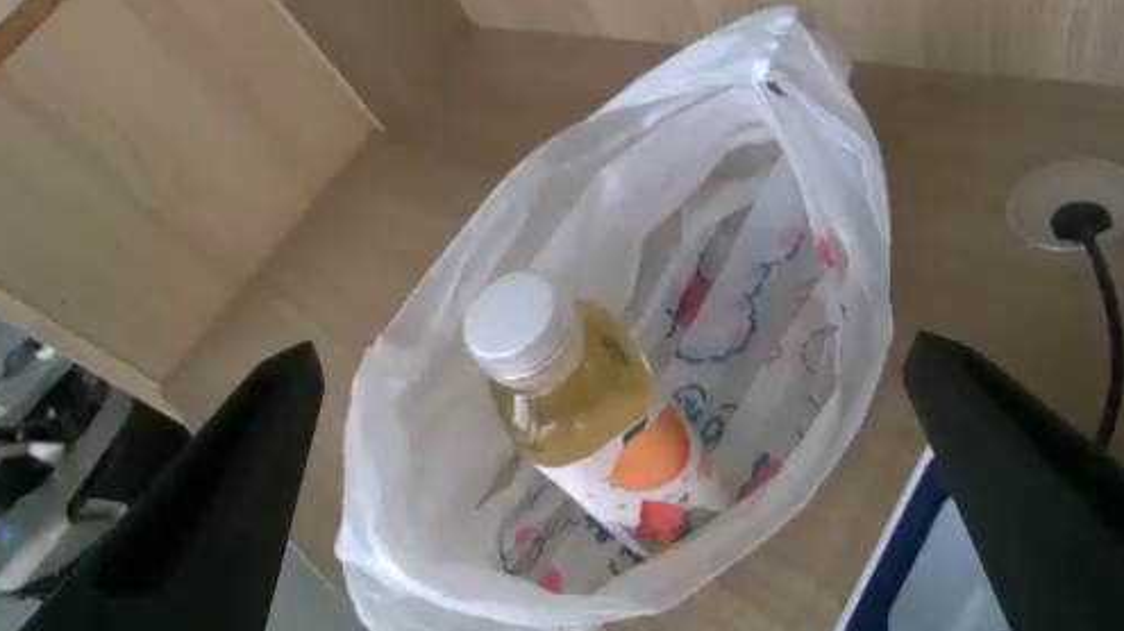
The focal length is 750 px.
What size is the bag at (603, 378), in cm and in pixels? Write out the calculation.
Real size ≈ 30.3 cm
Edge pixels: (342, 559), (884, 185)
Apparent size = √((884 − 342)² + (559 − 185)²) = 659 px
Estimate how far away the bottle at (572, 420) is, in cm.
28.1
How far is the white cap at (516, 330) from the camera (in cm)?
25.5
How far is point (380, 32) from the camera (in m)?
0.663
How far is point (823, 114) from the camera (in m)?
0.329
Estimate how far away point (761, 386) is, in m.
0.398
